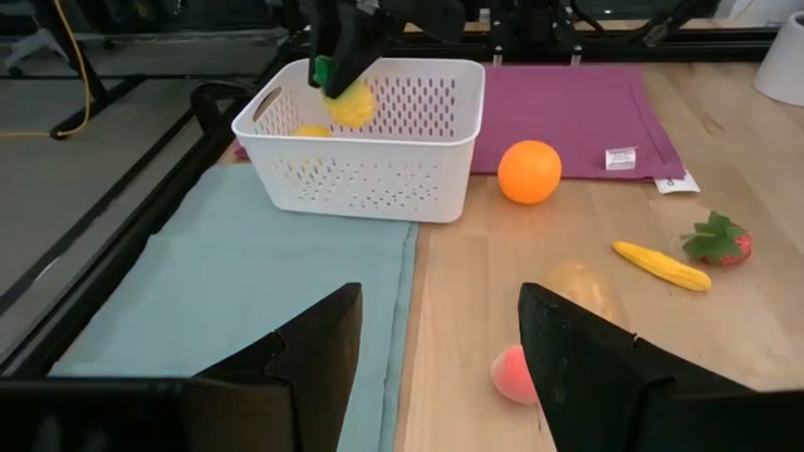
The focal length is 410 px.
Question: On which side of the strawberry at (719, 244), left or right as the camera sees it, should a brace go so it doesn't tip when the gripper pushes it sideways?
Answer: right

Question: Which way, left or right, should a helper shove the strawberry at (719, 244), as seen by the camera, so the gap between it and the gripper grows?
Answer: right

